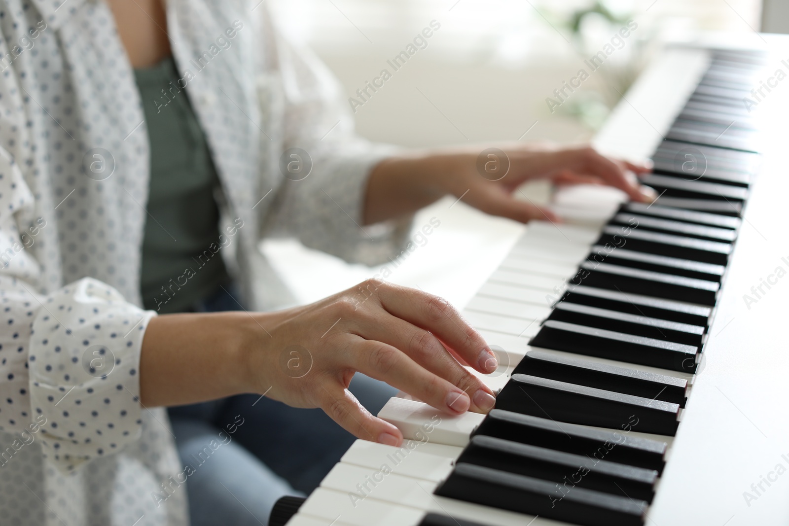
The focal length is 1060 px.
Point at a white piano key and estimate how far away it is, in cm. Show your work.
Position in the image: (402, 459)
Endpoints: (346, 451), (450, 467)
Apparent size = √((450 − 346)² + (467 − 451)²) = 105 px
True size ≈ 5.0 cm
Depth = focal length × true size / apparent size = 1060 × 5.0 / 105 = 50.5 cm
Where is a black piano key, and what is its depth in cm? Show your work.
Position in the image: (559, 468)
Endpoints: (465, 449), (654, 486)
Apparent size = √((654 − 465)² + (486 − 449)²) = 193 px
True size ≈ 9.0 cm
Depth = focal length × true size / apparent size = 1060 × 9.0 / 193 = 49.4 cm
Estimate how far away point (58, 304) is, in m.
0.59
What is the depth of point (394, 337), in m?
0.54
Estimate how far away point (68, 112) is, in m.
0.75
